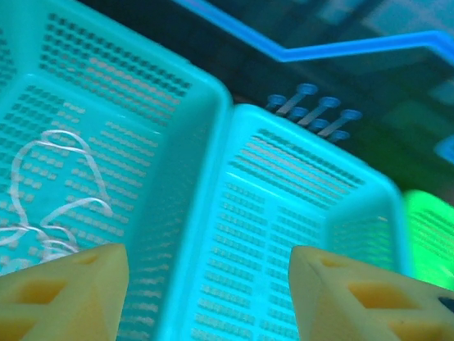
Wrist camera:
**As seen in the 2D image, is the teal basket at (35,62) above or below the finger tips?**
above

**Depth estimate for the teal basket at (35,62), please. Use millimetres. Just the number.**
374

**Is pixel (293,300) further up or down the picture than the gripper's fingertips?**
down

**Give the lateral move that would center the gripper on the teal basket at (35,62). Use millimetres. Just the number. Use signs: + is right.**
-206

